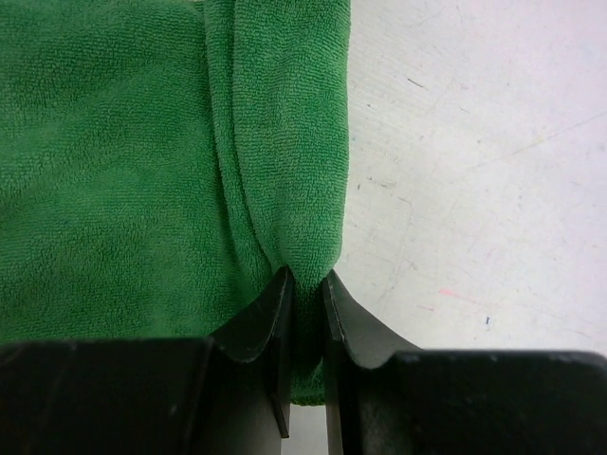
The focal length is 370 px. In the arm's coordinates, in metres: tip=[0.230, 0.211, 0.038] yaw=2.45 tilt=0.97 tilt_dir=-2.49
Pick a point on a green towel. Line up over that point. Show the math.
Green towel: at (174, 130)
Spot straight below the gripper: (307, 278)
Error right in the picture ≈ -0.052 m
Error up in the picture ≈ 0.060 m
Picture right, in the arm's axes = (cos(yaw), sin(yaw)) = (cos(2.45), sin(2.45)) = (-0.770, 0.638)
Picture up, in the arm's axes = (-sin(yaw), cos(yaw)) = (-0.638, -0.770)
Move = error right × picture right + error up × picture up = -0.052 × (-0.770, 0.638) + 0.060 × (-0.638, -0.770) = (0.002, -0.079) m
New position = tip + move = (0.230, 0.211) + (0.002, -0.079) = (0.232, 0.132) m
Length of the move = √(0.002² + (-0.079)²) = 0.079 m
Lined up before the move (within 0.02 m)? 0.079 ≥ 0.02, so no
